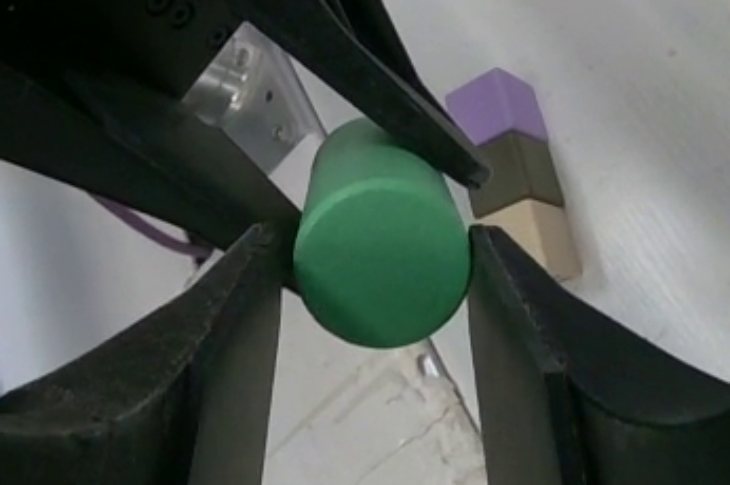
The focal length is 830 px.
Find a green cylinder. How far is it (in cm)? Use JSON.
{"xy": [380, 247], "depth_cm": 13.8}
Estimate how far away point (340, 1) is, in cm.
19.5
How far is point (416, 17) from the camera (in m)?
0.431
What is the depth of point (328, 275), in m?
0.138
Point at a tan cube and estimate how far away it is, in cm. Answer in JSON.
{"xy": [541, 228], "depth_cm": 32.5}
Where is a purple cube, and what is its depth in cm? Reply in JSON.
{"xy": [492, 106], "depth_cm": 35.0}
